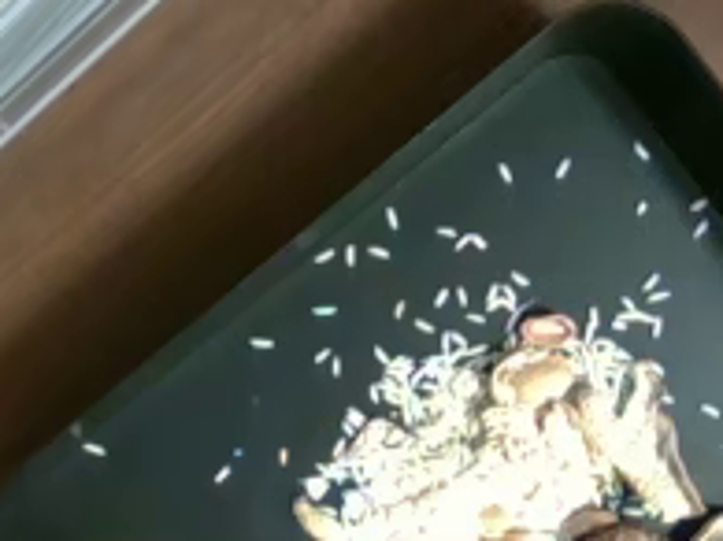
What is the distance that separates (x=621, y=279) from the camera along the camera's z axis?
381 millimetres

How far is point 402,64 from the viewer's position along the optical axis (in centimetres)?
37.5

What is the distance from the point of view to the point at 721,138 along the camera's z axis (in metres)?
0.356

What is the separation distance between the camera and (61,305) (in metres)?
0.369

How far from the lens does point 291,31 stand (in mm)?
371

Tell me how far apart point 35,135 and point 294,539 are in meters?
0.150

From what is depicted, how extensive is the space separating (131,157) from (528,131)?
0.397ft

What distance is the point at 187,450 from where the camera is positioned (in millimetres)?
373

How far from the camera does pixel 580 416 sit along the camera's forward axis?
37.8 centimetres

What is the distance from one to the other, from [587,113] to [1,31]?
0.600ft

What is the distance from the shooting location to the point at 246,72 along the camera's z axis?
370 mm

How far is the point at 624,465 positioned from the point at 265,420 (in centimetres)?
11.2

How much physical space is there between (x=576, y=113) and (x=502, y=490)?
0.118 m

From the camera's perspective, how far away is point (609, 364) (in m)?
0.380

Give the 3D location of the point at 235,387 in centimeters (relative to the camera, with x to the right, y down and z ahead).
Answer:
(-4.0, 3.7, 37.3)

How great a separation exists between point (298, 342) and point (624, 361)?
0.101 meters

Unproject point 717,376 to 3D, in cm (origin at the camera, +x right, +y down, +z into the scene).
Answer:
(11.0, 3.4, 38.5)

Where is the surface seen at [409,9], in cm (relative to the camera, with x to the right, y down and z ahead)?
(1.3, -7.8, 37.4)
